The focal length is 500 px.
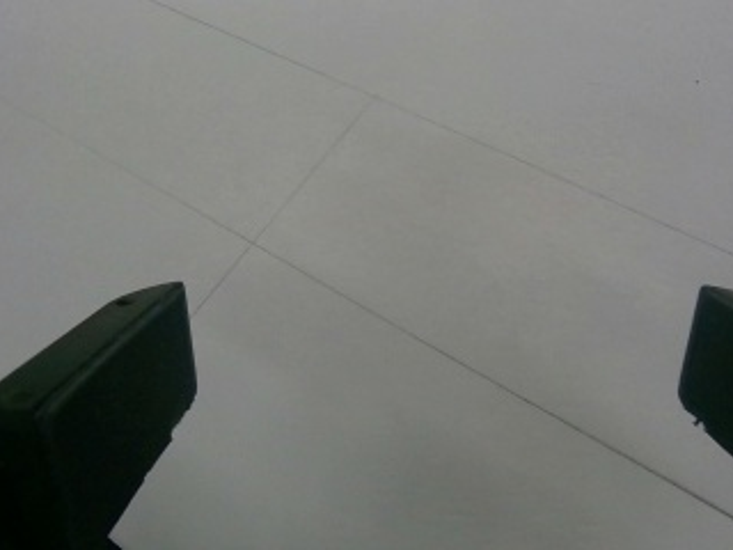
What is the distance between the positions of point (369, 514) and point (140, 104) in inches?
8.33

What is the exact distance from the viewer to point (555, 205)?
0.663 feet

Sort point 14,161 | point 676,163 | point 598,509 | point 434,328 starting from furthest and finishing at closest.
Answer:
point 14,161 > point 676,163 > point 434,328 > point 598,509

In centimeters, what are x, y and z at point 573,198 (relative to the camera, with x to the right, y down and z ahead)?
(8.6, -3.2, 20.3)

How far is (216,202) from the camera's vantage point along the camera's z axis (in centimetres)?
21.6

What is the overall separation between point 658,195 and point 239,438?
0.620 ft

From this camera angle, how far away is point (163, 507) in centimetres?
16.6

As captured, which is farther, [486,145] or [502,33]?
[502,33]

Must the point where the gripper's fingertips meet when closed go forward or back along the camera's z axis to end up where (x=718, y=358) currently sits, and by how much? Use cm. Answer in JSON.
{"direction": "back", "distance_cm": 2.9}

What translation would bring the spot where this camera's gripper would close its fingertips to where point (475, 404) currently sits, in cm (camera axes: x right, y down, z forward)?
(2.4, 3.8, 5.9)

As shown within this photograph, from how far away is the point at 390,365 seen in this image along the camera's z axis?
0.589 feet

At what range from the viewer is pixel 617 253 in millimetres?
191

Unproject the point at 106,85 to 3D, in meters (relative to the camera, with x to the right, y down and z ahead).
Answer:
(-0.129, -0.094, 0.251)

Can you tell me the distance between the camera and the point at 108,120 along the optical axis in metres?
0.241

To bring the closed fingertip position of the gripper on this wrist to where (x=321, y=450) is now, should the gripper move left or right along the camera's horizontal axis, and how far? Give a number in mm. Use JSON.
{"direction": "left", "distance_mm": 29}

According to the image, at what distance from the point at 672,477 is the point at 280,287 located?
151mm

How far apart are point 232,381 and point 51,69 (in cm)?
19.8

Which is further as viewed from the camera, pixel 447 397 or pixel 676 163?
pixel 676 163

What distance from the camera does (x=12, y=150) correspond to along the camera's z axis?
0.238 meters

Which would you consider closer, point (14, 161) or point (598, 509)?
point (598, 509)

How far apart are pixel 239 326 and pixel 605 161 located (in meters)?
0.167

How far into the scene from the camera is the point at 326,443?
170 mm

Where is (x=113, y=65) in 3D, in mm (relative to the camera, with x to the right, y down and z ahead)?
(-129, -107, 258)

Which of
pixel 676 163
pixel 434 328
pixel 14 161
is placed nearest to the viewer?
pixel 434 328

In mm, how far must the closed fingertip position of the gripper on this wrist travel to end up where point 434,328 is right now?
74

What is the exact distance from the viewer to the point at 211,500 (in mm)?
166

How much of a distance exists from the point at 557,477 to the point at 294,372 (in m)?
0.096
